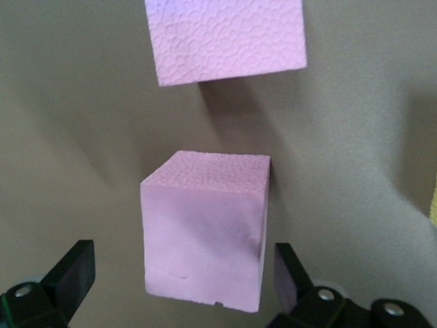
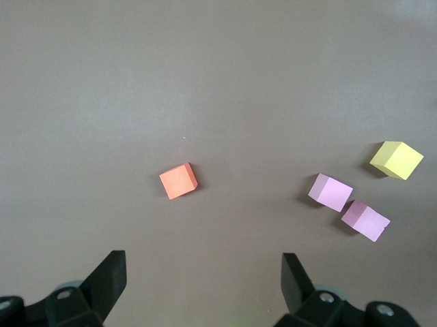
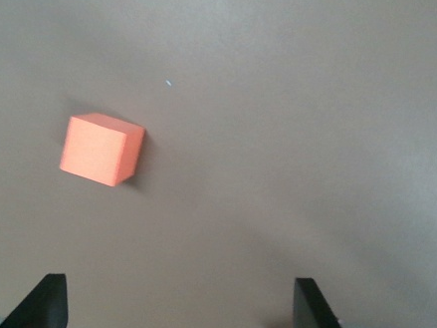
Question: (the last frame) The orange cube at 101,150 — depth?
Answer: 16.0 in

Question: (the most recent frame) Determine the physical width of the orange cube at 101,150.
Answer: 3.3 in

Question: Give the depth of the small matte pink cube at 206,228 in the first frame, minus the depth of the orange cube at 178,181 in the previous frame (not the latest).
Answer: -17.7 in

